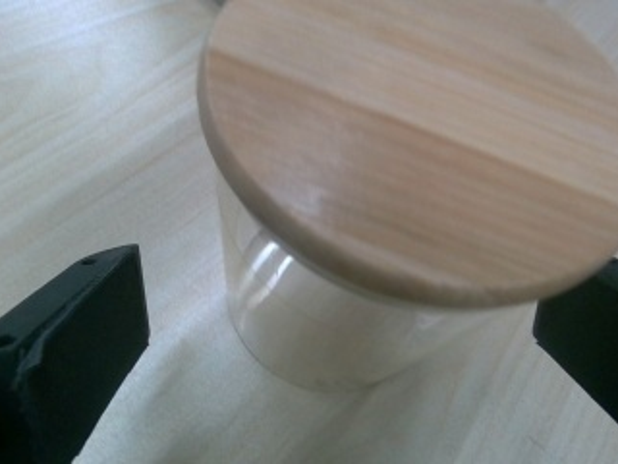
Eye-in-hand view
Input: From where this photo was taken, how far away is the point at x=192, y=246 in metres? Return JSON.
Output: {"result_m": 0.14}
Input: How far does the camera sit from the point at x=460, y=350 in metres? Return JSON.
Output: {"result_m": 0.13}
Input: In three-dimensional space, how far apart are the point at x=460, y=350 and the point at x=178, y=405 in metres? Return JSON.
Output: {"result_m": 0.09}
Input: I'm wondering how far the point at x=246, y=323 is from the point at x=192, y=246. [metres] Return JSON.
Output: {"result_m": 0.04}
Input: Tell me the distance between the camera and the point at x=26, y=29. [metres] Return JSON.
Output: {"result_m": 0.17}
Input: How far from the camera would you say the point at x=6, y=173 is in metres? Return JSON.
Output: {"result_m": 0.14}
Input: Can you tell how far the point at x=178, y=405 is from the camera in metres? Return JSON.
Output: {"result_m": 0.12}
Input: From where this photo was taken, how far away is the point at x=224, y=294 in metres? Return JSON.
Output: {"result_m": 0.13}
